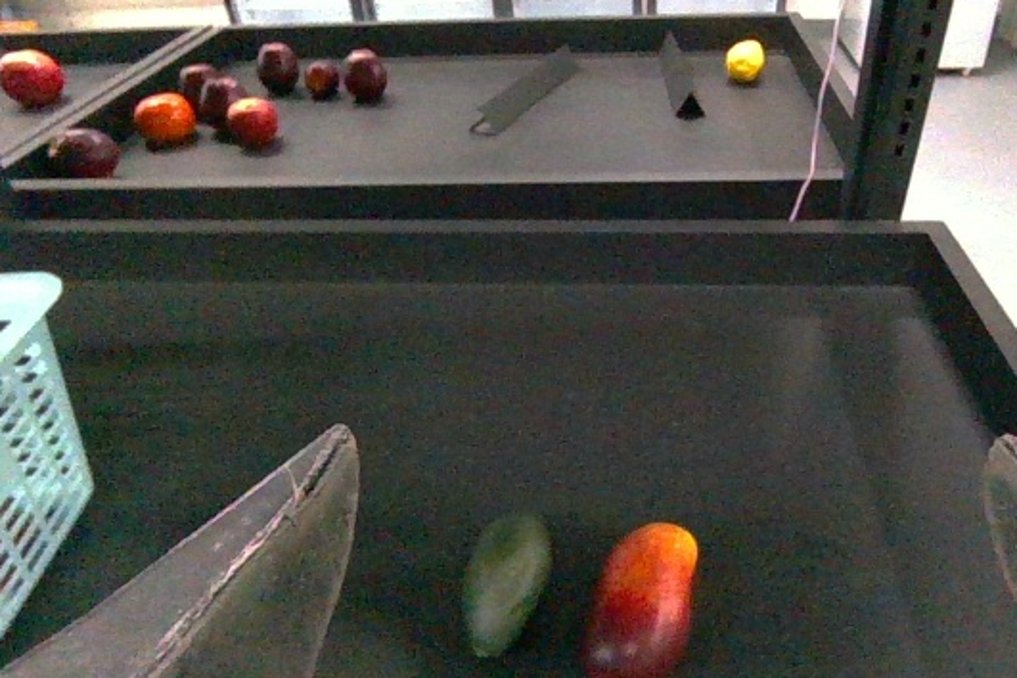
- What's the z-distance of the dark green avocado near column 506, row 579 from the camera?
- 49.2 cm
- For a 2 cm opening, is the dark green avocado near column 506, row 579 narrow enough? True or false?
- false
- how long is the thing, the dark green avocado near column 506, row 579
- 9.6 cm
